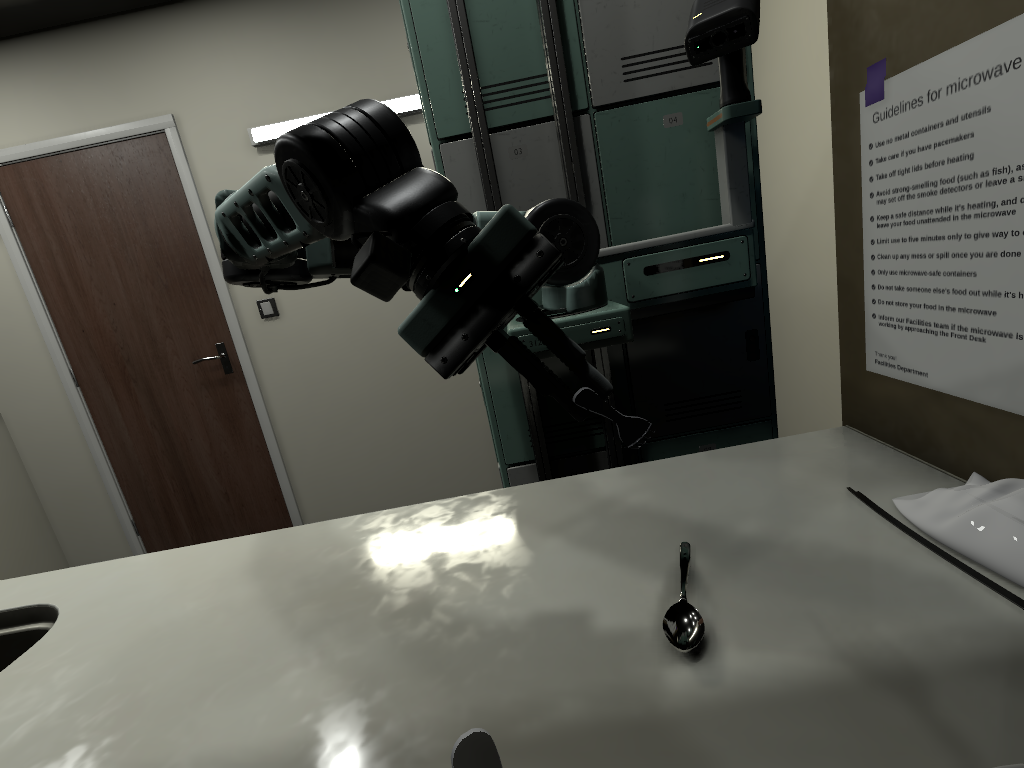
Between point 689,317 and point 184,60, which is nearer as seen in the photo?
point 689,317

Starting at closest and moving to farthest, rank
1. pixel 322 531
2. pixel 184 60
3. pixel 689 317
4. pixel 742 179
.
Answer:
pixel 322 531, pixel 742 179, pixel 689 317, pixel 184 60

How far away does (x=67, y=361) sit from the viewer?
7.694ft

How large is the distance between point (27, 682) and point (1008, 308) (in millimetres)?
902

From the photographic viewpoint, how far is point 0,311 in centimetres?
228.7

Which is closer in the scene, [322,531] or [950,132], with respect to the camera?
[950,132]

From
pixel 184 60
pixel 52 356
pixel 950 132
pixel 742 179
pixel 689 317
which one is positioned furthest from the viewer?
pixel 52 356

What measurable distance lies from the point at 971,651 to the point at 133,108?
291.6 centimetres

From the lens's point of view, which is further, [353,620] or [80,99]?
[80,99]

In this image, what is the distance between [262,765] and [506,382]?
0.685 metres

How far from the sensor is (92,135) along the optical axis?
211.0cm

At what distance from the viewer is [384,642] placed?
412 millimetres

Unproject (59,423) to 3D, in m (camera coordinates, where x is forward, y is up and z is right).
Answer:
(2.414, -0.191, -2.192)

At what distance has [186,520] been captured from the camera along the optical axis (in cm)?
254.6

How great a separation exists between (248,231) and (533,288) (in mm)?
309

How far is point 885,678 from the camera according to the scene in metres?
0.299

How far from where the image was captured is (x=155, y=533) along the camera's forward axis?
2.560 m

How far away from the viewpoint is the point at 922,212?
46.5 cm

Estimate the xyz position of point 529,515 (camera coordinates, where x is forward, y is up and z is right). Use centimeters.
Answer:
(57.1, -15.1, 2.0)

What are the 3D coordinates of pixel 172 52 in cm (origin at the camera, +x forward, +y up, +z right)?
(205.5, 136.7, -140.0)

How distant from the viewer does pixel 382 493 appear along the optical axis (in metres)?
2.526

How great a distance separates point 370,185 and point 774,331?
2116 millimetres

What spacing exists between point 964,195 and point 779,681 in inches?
16.55
